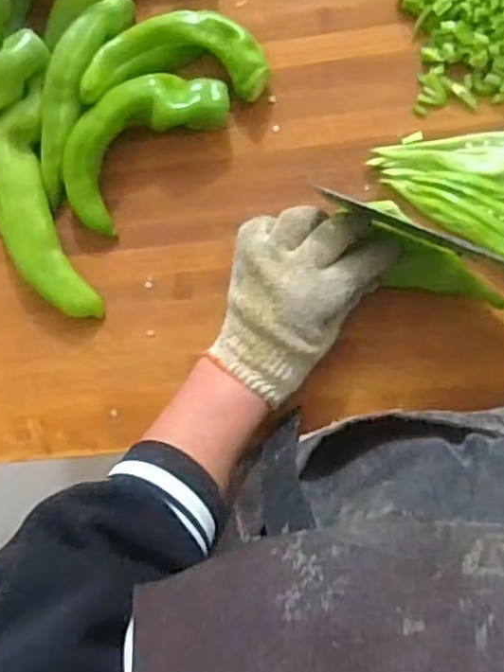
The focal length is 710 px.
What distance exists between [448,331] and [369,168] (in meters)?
0.135

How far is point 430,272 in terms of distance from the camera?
509mm

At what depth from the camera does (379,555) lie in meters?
0.255

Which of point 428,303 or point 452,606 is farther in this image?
point 428,303

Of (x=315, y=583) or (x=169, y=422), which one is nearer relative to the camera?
(x=315, y=583)

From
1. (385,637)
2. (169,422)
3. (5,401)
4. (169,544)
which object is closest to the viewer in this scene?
(385,637)

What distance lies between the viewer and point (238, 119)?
541 mm

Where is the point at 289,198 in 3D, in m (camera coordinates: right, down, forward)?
(0.028, -0.106, 0.536)

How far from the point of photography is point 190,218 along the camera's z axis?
1.797 feet

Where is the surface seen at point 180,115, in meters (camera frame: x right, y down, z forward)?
(-0.053, -0.165, 0.514)

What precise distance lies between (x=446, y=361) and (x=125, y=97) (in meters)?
0.307

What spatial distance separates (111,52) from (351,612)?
17.00 inches

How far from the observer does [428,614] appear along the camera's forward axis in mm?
225

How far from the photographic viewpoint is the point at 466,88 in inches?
20.28

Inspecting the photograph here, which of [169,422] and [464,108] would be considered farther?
[464,108]

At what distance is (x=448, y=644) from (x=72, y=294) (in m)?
0.400

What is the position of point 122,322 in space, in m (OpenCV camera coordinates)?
(-0.102, -0.012, 0.556)

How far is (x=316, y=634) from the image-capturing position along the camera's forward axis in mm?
235

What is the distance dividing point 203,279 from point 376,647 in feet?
1.197

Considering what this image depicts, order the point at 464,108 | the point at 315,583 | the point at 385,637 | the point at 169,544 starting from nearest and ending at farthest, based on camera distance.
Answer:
the point at 385,637, the point at 315,583, the point at 169,544, the point at 464,108

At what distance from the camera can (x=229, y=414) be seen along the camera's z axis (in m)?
0.471

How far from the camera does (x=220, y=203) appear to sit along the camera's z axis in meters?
0.543

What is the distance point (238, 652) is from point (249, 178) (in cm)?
37.7
